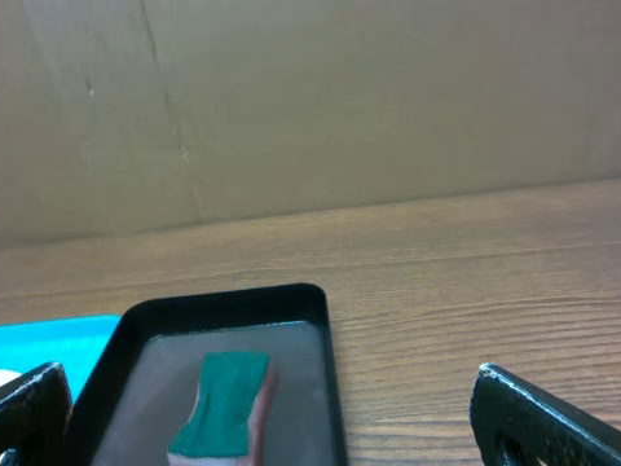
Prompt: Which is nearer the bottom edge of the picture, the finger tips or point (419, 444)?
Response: point (419, 444)

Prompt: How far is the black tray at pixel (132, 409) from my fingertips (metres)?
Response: about 0.284 metres

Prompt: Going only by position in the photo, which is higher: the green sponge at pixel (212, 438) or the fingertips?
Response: the fingertips

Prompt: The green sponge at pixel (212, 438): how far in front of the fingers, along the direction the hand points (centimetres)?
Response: about 11.5 centimetres

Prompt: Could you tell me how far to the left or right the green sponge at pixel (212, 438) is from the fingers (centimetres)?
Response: left 3.6 centimetres

